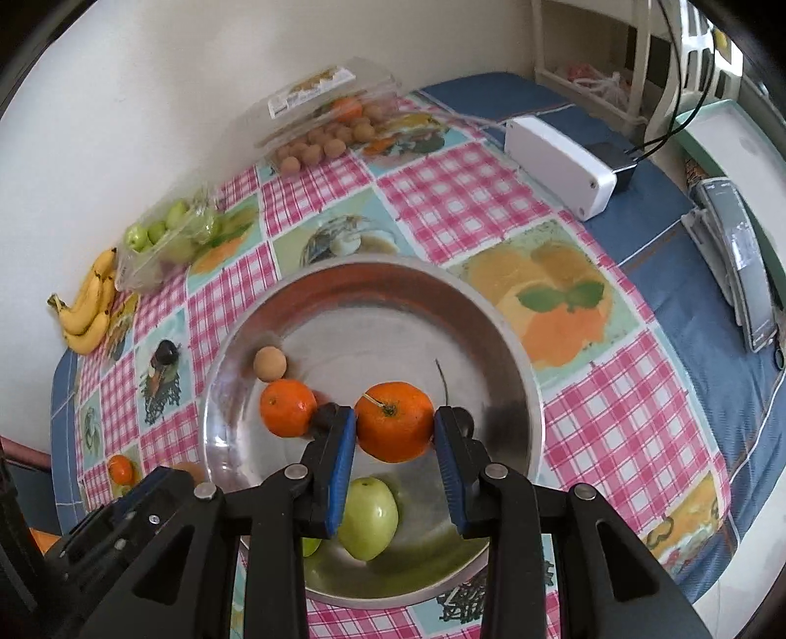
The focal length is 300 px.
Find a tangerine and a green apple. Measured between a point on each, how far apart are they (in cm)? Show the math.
Tangerine: at (394, 413), depth ≈ 12.1 cm
Green apple: at (369, 522), depth ≈ 14.3 cm
Gap across the image ≈ 7.2 cm
Depth gap = 14.3 - 12.1 = 2.2 cm
Total distance = √(gap across the image² + depth gap²) = √(7.2² + 2.2²) = 7.5 cm
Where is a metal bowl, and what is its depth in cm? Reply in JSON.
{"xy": [356, 322], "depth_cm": 22.4}
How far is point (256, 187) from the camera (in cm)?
34.2
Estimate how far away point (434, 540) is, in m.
0.16
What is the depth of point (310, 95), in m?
0.25
